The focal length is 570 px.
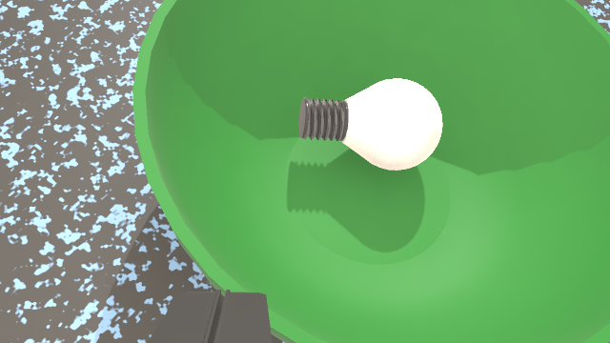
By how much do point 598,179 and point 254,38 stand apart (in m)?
0.120

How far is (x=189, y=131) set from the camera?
169 millimetres

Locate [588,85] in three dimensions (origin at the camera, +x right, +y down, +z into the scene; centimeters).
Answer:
(9.3, -2.8, 18.6)

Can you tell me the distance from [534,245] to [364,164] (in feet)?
0.201

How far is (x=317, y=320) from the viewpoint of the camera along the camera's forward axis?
0.154 metres

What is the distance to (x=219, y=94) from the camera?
18.5cm

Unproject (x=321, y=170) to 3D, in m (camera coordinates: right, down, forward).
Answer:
(0.006, 0.000, 0.196)

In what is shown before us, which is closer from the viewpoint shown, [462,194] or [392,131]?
[392,131]

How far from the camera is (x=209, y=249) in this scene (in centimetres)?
14.7

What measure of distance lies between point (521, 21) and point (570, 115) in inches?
1.45

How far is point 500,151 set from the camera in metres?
0.204

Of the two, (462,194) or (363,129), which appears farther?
(462,194)

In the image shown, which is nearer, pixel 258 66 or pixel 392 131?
pixel 392 131

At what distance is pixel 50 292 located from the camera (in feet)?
0.541

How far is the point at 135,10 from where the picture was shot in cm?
22.2

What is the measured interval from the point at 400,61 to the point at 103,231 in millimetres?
122

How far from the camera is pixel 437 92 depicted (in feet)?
0.703

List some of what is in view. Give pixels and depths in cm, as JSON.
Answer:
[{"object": "bulb", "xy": [378, 123], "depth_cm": 17.8}, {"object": "bowl", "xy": [361, 225], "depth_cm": 18.9}]
